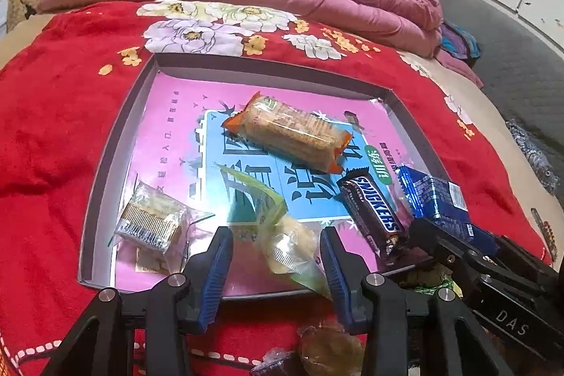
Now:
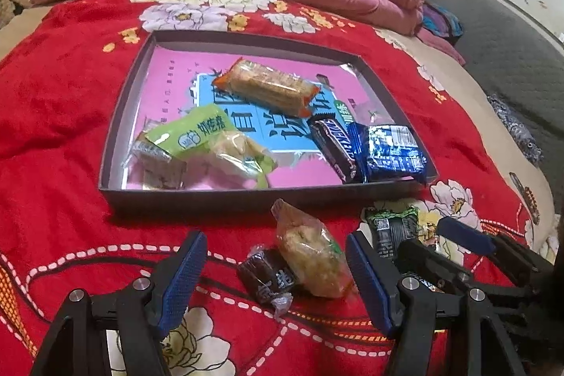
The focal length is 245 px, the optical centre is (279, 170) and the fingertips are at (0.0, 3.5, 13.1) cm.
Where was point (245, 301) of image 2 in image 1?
out of view
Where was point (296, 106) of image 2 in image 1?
[324, 159]
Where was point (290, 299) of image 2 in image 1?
out of view
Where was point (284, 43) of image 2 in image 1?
[307, 72]
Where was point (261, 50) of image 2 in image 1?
[281, 81]
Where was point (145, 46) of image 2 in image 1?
[145, 71]
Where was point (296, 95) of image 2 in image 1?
[325, 147]
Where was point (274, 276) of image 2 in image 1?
out of view
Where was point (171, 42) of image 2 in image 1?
[176, 68]
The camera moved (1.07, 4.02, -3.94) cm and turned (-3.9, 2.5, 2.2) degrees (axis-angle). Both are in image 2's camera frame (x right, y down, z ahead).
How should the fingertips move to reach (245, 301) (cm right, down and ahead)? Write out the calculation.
Match in image 1: out of view, so can't triangulate
Estimated depth ~ 13.6 cm
Right of the camera ~ -2.1 cm
Down from the camera ~ 8.1 cm
From the fingertips = (right, down, depth) - fingertips = (-2.1, 8.1, 13.6) - (0.0, 3.5, 13.1) = (-2.1, 4.6, 0.5) cm
Between the fingers? no
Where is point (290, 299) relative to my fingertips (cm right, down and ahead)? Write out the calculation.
Match in image 1: out of view, so can't triangulate
Estimated depth ~ 13.3 cm
Right of the camera ~ 0.7 cm
Down from the camera ~ 7.7 cm
From the fingertips = (right, down, depth) - fingertips = (0.7, 7.7, 13.3) - (0.0, 3.5, 13.1) = (0.7, 4.2, 0.2) cm
Between the fingers? no
